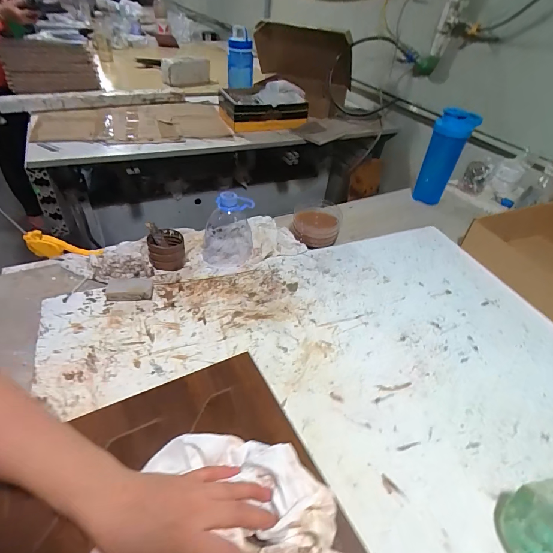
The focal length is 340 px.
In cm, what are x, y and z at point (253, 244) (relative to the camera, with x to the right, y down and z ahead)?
(-4.7, -6.4, 69.9)

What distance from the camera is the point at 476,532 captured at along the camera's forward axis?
14.39 inches

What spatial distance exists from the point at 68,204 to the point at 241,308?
4.163 feet

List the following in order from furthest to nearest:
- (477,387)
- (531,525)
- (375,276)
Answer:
(375,276) → (477,387) → (531,525)

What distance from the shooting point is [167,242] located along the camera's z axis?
652 millimetres

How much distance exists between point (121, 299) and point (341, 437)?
406 millimetres

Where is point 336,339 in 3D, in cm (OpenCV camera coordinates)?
(9.7, 10.2, 55.5)

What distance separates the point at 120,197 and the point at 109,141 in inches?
17.60

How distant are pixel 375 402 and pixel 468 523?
0.158 meters

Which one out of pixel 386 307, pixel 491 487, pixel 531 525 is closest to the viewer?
pixel 531 525

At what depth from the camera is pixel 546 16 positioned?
0.921m

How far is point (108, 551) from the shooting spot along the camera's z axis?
0.268 m

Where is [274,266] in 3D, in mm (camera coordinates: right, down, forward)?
(-4, -20, 680)

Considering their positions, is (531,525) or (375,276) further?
(375,276)

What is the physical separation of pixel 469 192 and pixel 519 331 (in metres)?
0.571

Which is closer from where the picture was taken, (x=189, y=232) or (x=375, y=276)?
(x=375, y=276)

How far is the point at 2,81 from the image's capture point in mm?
1781

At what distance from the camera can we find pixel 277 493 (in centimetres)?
32.6

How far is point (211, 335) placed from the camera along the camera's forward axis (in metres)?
0.541

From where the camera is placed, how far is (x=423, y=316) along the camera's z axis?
0.607 metres

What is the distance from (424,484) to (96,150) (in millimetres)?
1215

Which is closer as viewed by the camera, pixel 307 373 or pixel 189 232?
pixel 307 373

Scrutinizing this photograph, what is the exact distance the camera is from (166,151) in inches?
46.36
